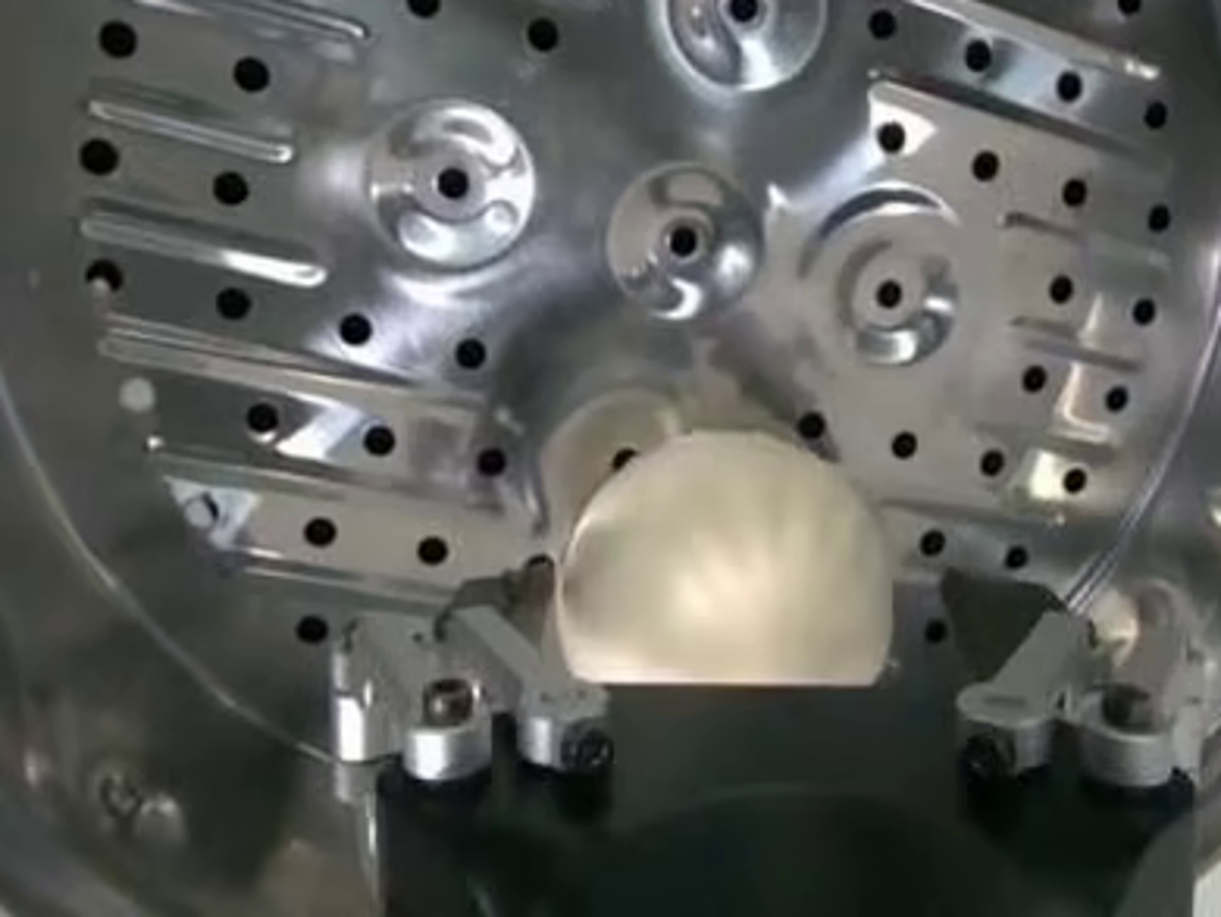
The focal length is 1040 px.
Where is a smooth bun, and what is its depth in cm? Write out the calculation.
Location: (721, 568)
Endpoints: (561, 558), (893, 558)
Span in the image = 893 - 561 = 332 px
True span ≈ 7.7 cm
Distance = focal length * true span / span in the image = 1040 * 7.7 / 332 = 24.1 cm
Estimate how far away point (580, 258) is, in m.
0.225
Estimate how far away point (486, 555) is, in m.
0.235
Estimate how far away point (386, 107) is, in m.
0.210
